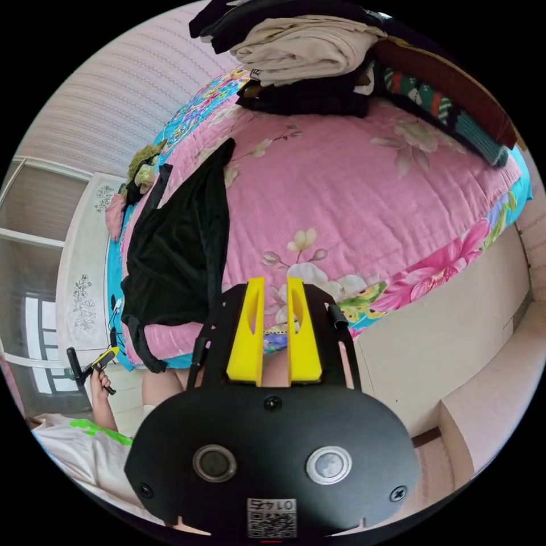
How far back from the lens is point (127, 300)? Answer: I'd say 53.3cm.
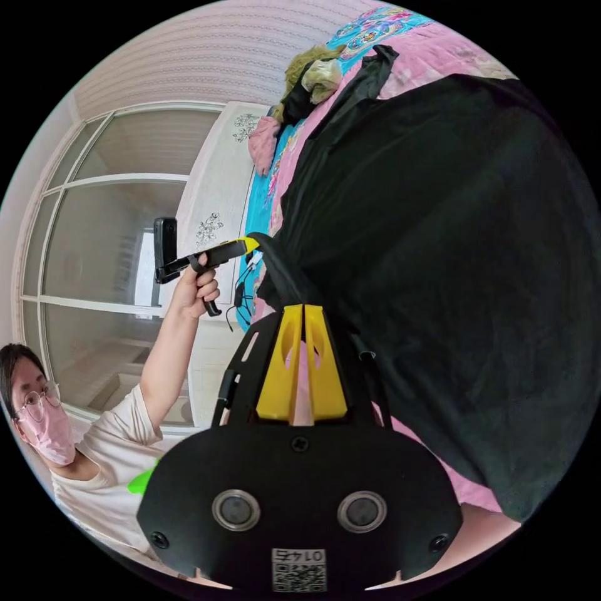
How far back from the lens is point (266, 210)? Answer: I'd say 76.0cm.
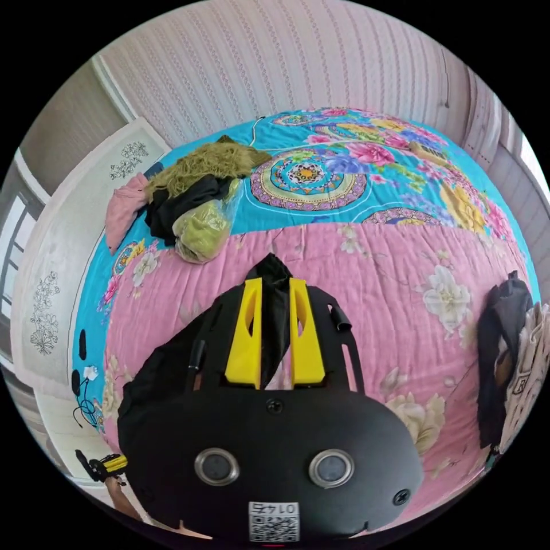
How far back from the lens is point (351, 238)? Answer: I'd say 29.5cm.
